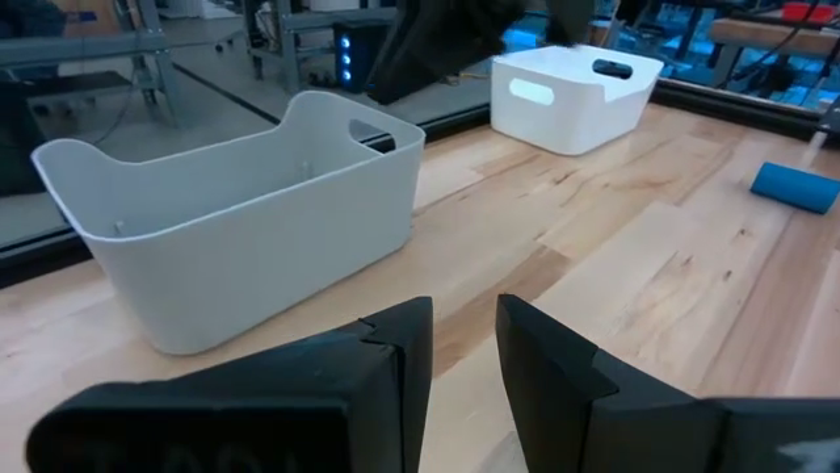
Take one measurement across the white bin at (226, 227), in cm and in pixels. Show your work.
Real span ≈ 17.4 cm
Edge pixels: (92, 252), (413, 191)
Apparent span = √((413 − 92)² + (252 − 191)²) = 327 px
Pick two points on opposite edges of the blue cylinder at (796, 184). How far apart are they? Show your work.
Real span ≈ 3.1 cm
Edge pixels: (791, 204), (800, 171)
Apparent span = √((800 − 791)² + (204 − 171)²) = 34 px
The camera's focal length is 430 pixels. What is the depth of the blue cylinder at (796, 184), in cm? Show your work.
Distance from the camera = focal length × real span ÷ apparent span = 430 × 3.1 ÷ 34 = 39.2 cm
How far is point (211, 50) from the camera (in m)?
3.999
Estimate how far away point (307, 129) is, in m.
0.351
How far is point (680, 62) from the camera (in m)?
3.240
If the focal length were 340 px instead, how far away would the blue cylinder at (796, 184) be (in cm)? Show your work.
Distance from the camera = focal length × real span ÷ apparent span = 340 × 3.1 ÷ 34 = 31.0 cm
